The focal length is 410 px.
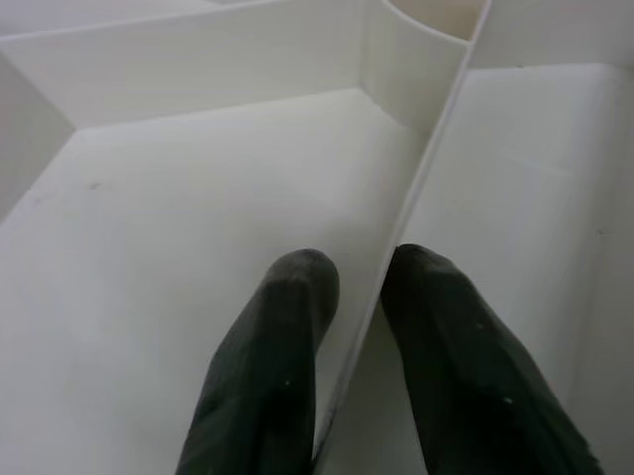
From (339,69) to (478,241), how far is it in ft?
0.28

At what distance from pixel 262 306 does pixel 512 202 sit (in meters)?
0.09

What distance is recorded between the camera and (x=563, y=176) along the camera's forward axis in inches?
5.09

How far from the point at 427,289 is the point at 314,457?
0.133ft

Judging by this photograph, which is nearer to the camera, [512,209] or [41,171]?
[512,209]

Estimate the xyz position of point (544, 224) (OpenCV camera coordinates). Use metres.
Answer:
(0.069, -0.004, 0.121)

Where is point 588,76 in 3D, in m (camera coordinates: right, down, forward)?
(0.106, -0.063, 0.156)

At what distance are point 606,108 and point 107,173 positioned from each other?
0.19 metres

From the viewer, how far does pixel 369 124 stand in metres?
0.16

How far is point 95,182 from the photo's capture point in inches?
6.50

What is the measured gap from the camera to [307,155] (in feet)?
0.50

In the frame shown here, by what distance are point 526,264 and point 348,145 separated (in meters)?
0.07

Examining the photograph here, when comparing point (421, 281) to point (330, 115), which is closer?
point (421, 281)

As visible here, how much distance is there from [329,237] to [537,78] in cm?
10.4

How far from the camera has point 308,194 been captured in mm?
145

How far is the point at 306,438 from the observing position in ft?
0.21

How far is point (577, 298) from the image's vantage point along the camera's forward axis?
0.367 ft

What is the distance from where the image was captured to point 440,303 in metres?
0.07

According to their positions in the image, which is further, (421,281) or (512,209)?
(512,209)

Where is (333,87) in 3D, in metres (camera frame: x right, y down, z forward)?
(0.007, -0.061, 0.165)

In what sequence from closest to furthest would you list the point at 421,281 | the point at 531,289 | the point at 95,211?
the point at 421,281, the point at 531,289, the point at 95,211

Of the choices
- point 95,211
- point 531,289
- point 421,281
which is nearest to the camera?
point 421,281

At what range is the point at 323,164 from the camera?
150mm
